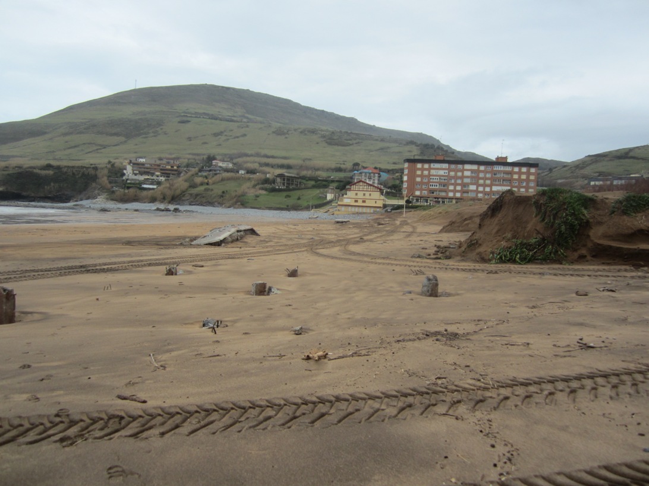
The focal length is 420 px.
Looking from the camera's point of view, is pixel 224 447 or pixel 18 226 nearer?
pixel 224 447

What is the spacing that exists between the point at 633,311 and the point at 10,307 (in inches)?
312

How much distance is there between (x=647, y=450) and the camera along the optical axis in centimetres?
241

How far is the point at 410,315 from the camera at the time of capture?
5730 mm

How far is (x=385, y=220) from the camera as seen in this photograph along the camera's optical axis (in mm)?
37219

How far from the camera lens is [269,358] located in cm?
388

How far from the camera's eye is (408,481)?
2223 mm

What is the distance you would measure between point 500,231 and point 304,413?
1162cm

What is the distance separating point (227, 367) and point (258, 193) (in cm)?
6662

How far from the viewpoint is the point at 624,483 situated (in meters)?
2.20

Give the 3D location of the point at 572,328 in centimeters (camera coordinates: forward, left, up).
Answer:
(481, -282, -97)

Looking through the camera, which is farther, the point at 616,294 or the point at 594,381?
the point at 616,294

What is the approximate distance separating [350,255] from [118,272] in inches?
290

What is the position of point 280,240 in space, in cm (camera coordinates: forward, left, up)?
(2023, 209, 11)

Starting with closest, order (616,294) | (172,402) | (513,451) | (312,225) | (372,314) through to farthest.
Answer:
(513,451)
(172,402)
(372,314)
(616,294)
(312,225)

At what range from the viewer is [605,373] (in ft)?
11.2

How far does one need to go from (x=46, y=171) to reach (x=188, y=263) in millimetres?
80197

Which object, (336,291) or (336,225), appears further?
(336,225)

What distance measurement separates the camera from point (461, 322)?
533 centimetres

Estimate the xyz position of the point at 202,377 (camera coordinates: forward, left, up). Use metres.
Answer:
(3.43, 0.99, -1.09)

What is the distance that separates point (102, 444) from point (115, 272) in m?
8.46

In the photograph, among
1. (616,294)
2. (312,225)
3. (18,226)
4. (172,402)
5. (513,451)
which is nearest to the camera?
(513,451)

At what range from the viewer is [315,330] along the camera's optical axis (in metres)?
4.95
